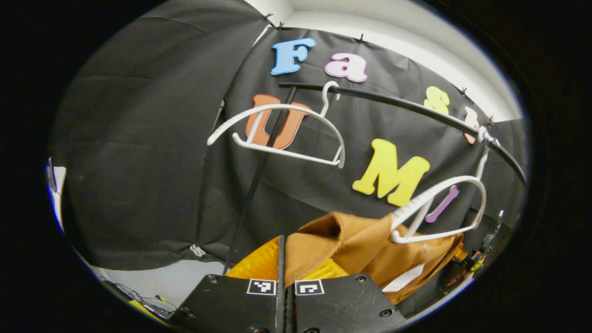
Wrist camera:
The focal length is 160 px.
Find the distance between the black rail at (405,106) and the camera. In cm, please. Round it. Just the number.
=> 19
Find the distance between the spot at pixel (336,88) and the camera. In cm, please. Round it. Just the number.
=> 27
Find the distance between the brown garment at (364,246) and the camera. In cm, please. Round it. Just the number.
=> 11
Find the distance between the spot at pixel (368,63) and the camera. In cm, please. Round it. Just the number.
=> 63
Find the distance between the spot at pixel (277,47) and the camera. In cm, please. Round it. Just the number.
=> 73
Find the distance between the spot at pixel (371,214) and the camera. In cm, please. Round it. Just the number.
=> 66
